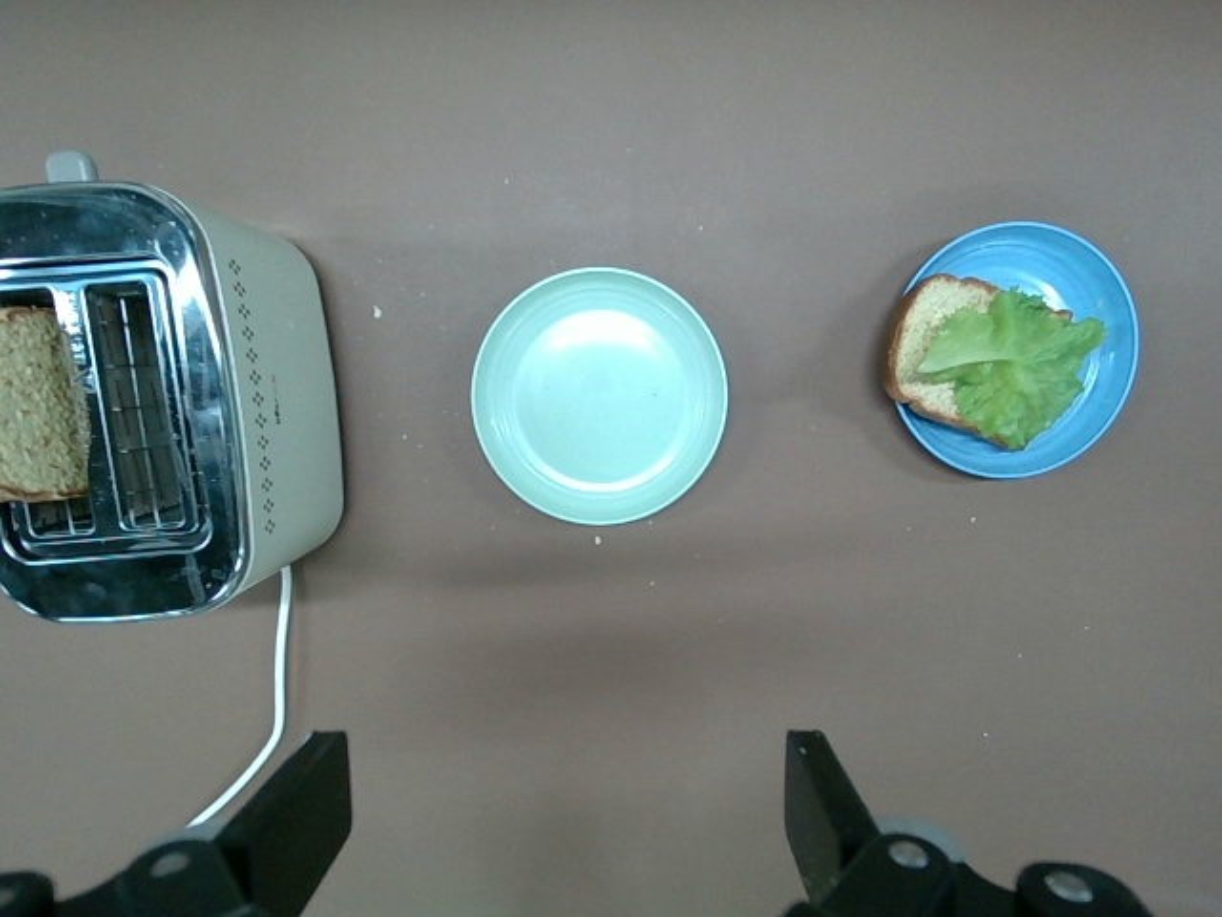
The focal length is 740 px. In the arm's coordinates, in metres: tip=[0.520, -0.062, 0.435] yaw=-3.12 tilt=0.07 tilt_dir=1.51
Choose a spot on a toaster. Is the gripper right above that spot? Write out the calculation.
Toaster: pixel (188, 310)
Spot straight below the gripper: (607, 460)
Gap right in the image ≈ -0.227 m
Gap up in the image ≈ 0.114 m
Image right, in the arm's axes = (cos(yaw), sin(yaw)) = (cos(-3.12), sin(-3.12)) = (-1.000, -0.022)
Image up, in the arm's axes = (-sin(yaw), cos(yaw)) = (0.022, -1.000)
Move = gap right * image right + gap up * image up = -0.227 * (-1.000, -0.022) + 0.114 * (0.022, -1.000) = (0.230, -0.109) m
New position = tip + move = (0.520, -0.062) + (0.230, -0.109) = (0.750, -0.171) m
Length of the move = sqrt(0.230^2 + (-0.109)^2) = 0.255 m
Lined up (within 0.02 m)? 0.255 >= 0.02, so no
